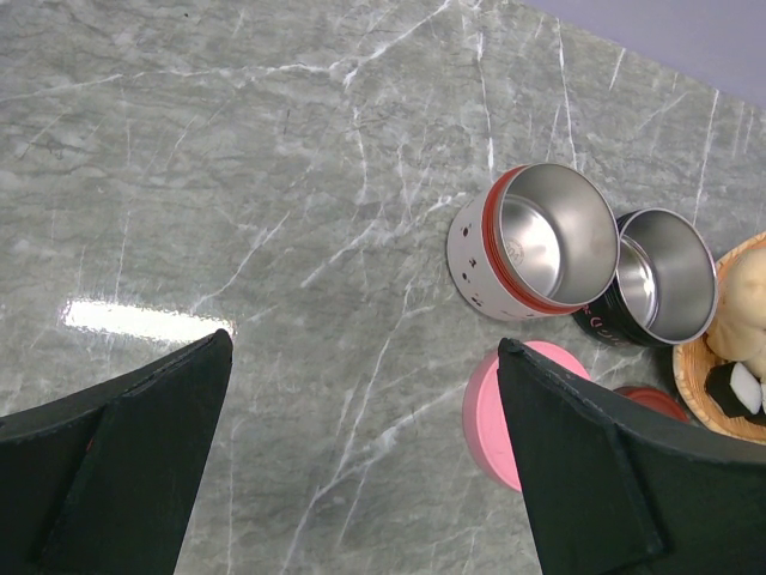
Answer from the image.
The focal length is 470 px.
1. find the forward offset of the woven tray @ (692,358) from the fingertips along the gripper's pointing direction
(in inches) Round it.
About 6 in along the axis.
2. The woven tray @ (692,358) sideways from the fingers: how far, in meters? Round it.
From here, 0.31 m right.
